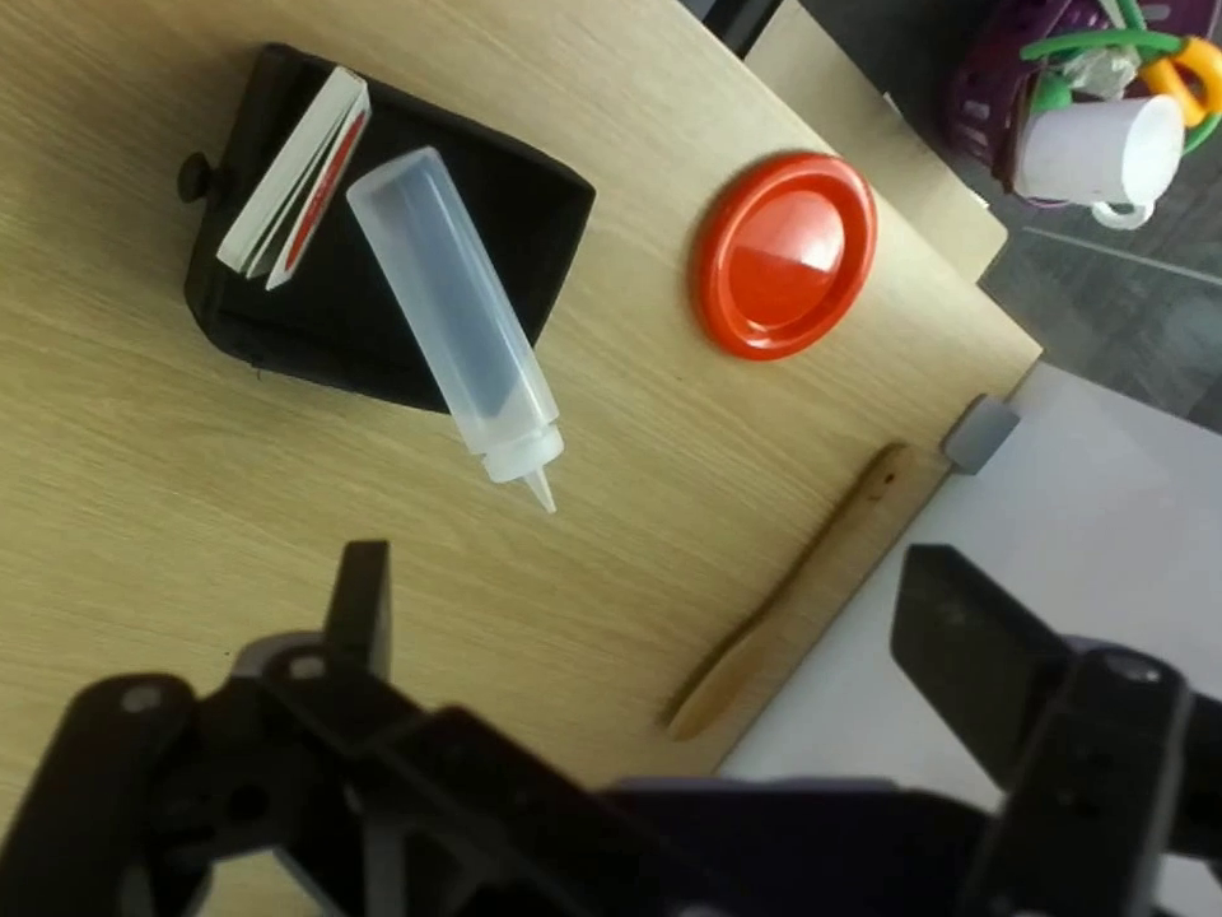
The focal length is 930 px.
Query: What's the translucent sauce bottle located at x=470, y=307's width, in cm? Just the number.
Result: 5.0
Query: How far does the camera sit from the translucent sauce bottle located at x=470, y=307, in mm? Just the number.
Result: 446
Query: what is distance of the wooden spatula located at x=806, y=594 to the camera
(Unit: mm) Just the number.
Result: 757
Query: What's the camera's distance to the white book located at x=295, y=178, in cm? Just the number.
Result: 37.5
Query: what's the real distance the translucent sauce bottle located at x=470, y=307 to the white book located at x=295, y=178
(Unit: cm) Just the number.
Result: 10.7
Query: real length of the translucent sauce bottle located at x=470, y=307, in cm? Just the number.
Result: 19.4
